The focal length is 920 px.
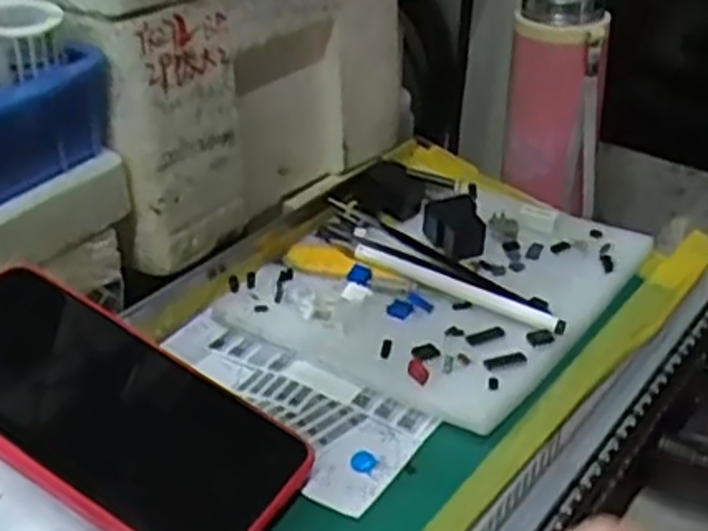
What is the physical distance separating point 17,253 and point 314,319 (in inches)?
6.41

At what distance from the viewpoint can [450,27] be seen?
756 mm

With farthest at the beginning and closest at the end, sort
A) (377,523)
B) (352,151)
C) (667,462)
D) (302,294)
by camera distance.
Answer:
1. (352,151)
2. (667,462)
3. (302,294)
4. (377,523)

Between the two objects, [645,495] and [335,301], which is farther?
[645,495]

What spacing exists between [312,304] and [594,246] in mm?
159

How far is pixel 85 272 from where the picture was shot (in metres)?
0.515

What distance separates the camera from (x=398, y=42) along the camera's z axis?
2.307 ft

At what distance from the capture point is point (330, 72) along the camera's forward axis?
2.070 feet

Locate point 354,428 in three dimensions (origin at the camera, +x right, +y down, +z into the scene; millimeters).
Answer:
(0, 70, 394)

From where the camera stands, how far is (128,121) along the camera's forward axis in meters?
0.514

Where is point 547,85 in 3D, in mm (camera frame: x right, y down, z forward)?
(130, -121, 616)

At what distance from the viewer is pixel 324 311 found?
0.448 m

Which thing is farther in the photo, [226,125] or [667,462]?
[226,125]

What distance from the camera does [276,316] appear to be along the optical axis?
1.470 ft

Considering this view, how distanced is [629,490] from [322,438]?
21.6 centimetres

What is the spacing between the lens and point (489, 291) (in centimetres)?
44.6

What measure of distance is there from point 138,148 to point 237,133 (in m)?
0.072

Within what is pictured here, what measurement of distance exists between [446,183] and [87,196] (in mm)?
204

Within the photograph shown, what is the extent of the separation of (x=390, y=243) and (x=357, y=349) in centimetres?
8.2

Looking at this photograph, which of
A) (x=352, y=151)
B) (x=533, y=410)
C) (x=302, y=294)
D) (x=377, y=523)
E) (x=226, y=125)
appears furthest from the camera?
(x=352, y=151)

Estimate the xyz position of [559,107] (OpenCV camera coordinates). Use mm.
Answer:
(138, -107, 617)

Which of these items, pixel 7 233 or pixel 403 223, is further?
pixel 403 223

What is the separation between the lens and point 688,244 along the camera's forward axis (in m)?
0.511
